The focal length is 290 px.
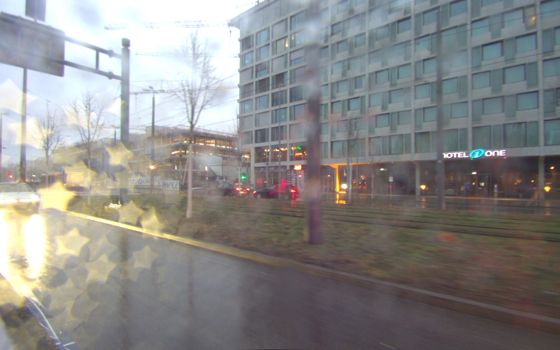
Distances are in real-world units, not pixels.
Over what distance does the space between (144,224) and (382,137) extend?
3410 cm

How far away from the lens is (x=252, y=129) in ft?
184

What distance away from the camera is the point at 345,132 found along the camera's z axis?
41.1 m

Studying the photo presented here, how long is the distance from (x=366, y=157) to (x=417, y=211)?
26.0 meters

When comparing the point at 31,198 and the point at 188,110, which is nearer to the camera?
the point at 188,110

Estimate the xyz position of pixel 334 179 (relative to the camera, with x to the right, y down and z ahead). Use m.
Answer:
(8.93, 0.74, 43.75)

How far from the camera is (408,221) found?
9786 millimetres

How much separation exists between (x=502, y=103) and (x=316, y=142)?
22.4 m

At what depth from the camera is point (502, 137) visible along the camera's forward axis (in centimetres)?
2943

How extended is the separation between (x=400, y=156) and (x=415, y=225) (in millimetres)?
29582

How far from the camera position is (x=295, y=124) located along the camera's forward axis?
4933 cm

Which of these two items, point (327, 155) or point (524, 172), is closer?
point (524, 172)

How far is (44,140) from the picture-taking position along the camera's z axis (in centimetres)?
2264

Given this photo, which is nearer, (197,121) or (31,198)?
(197,121)

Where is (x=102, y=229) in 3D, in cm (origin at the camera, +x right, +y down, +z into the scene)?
(-536, 167, 899)

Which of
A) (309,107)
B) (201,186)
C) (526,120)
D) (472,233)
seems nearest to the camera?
(309,107)

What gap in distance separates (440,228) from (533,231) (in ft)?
6.91

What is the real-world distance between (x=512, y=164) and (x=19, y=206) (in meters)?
40.9

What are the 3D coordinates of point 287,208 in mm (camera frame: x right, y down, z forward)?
(616, 1715, 15090)

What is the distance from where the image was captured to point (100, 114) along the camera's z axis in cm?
1655

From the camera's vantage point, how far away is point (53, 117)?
2322cm

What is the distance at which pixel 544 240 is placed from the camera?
6445 mm

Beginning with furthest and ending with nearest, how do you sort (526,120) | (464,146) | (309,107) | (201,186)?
(201,186)
(464,146)
(526,120)
(309,107)
